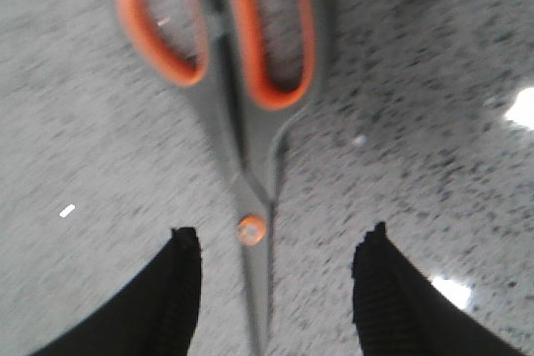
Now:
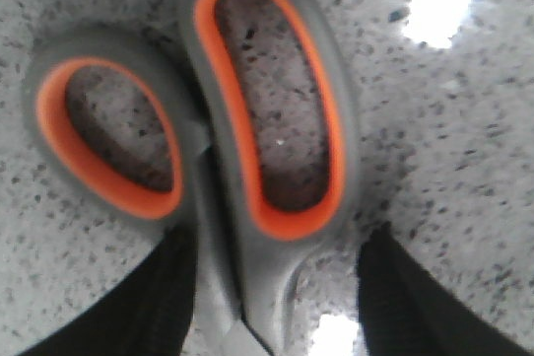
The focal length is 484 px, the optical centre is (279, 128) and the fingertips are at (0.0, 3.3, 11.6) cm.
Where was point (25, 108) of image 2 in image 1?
[115, 2]
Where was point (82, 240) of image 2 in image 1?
[148, 103]
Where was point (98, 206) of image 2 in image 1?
[158, 79]
